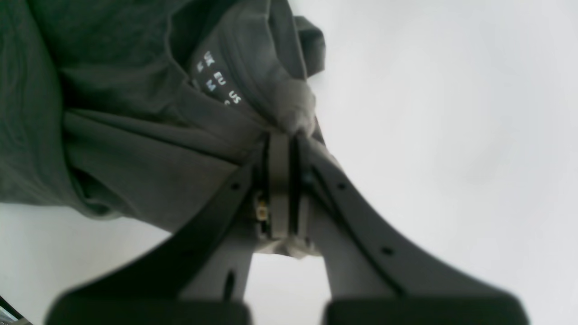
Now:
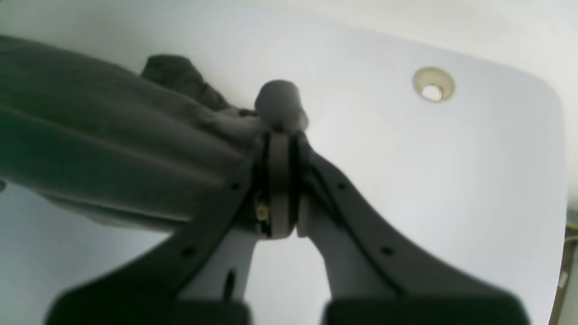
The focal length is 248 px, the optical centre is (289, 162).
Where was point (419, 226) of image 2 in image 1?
out of view
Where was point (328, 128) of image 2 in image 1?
out of view
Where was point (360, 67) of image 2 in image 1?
out of view
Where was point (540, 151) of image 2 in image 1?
out of view
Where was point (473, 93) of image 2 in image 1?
out of view
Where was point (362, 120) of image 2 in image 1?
out of view
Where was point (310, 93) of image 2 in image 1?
out of view
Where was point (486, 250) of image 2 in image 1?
out of view
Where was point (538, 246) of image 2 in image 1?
out of view
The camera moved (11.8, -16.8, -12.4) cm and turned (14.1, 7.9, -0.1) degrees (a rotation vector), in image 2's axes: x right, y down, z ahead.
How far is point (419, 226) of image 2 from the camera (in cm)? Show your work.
Same point in image 1: out of view, so can't triangulate
Depth by eye ≈ 33.7 cm
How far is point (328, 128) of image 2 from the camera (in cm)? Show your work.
Same point in image 1: out of view, so can't triangulate
Depth by eye ≈ 36.4 cm
